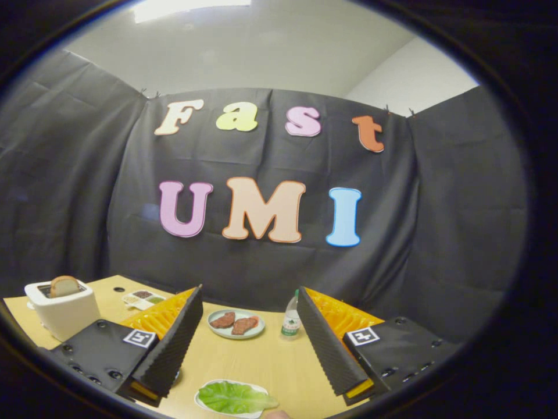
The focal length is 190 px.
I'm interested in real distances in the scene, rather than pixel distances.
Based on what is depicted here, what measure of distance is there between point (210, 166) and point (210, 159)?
4.9 cm

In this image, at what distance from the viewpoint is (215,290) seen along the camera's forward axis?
2.725ft

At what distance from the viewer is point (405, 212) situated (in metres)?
0.926

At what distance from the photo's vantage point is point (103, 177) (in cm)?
75.6

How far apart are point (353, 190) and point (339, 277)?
1.636ft

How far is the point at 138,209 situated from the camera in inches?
33.73

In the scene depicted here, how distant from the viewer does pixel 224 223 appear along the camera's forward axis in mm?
881

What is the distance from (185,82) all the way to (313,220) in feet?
8.495

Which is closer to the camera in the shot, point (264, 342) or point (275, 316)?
point (264, 342)

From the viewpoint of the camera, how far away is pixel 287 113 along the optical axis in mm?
1006

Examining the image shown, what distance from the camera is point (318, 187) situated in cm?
92.8

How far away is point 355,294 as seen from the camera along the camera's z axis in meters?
0.831

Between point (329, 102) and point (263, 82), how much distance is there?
1.441 m

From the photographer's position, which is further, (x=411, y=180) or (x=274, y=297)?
(x=411, y=180)

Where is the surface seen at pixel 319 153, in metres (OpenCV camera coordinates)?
(0.219, -0.335, 0.959)

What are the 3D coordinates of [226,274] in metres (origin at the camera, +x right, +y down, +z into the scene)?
(-0.245, 0.359, 0.846)

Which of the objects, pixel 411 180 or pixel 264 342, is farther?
pixel 411 180
